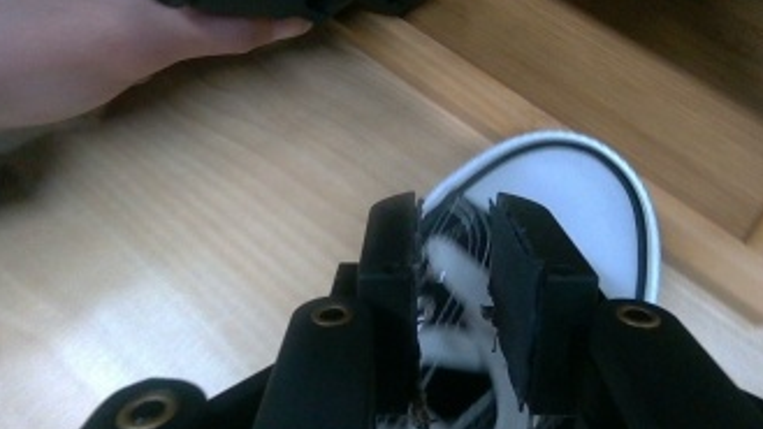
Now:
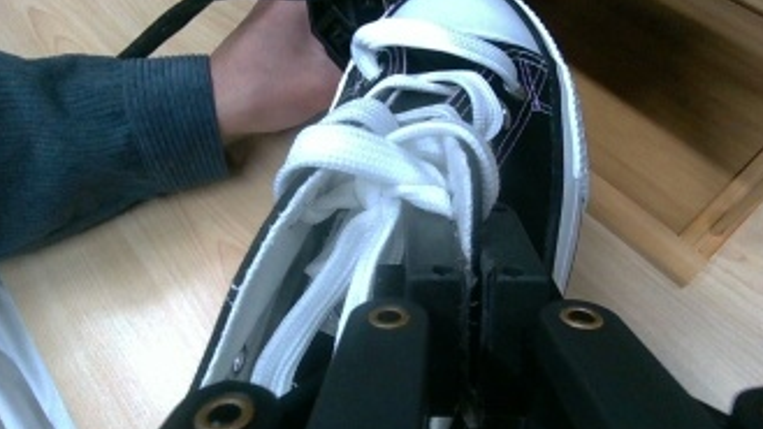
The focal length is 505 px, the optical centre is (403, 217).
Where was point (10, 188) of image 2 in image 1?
out of view
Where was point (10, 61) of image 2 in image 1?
out of view
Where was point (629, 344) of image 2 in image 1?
on the gripper
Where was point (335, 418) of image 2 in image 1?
on the gripper
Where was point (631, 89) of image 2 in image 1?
[637, 19]
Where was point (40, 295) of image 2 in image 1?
out of view
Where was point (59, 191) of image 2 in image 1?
out of view
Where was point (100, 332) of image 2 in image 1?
out of view
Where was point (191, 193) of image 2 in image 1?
out of view
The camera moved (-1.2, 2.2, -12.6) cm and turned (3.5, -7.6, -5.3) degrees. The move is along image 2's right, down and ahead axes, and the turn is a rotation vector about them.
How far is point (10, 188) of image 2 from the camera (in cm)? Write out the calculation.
In image 1: out of view, so can't triangulate
Estimated depth ≈ 27.0 cm
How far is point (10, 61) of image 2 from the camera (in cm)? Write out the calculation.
In image 1: out of view, so can't triangulate
Estimated depth ≈ 25.9 cm
